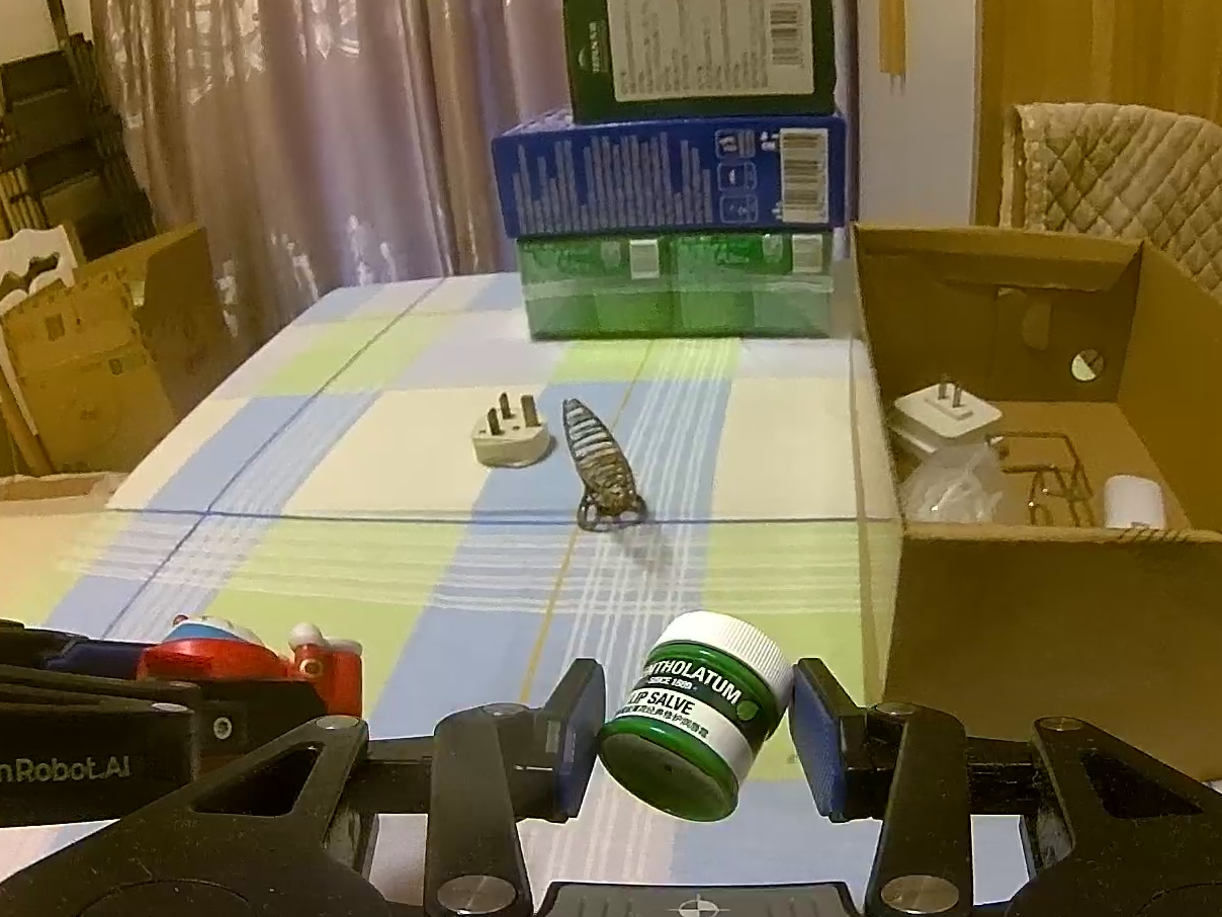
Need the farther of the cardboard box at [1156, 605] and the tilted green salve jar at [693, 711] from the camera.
Between the cardboard box at [1156, 605] and the tilted green salve jar at [693, 711], the one lying at greater depth is the cardboard box.
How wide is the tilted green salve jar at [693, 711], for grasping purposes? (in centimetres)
For the tilted green salve jar at [693, 711], the width is 2.5 centimetres.
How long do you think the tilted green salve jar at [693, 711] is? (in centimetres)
The longest measurement of the tilted green salve jar at [693, 711] is around 3.8 centimetres.
